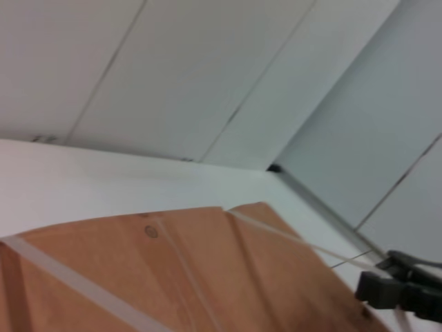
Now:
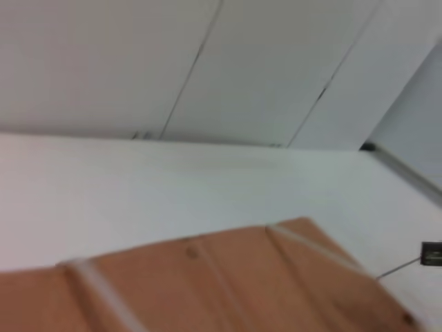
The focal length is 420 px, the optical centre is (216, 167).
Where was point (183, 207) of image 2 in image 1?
[82, 218]
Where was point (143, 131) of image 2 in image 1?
[47, 135]
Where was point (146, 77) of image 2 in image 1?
[54, 78]
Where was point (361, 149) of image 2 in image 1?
[268, 169]
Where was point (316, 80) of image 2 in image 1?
[230, 101]
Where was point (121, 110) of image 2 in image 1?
[23, 110]
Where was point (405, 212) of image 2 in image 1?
[302, 232]
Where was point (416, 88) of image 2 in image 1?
[320, 118]
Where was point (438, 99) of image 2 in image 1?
[338, 130]
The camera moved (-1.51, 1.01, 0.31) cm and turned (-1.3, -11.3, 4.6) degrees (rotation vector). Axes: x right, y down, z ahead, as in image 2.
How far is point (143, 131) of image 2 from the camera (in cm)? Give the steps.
Same point in image 1: (47, 135)
Lens distortion: small
With the camera's turn undone = (47, 135) rotated by (1.3, 11.3, -4.6) degrees = (135, 137)
Parallax in x = 135 - 143 = -8 px, too small to triangulate
Estimated depth: about 82.2 cm
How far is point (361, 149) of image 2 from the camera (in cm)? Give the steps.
Same point in image 1: (268, 169)
Lens distortion: small
With the camera's turn undone = (268, 169) rotated by (1.3, 11.3, -4.6) degrees = (355, 152)
Parallax in x = 355 - 361 = -6 px, too small to triangulate
Estimated depth: about 143.7 cm
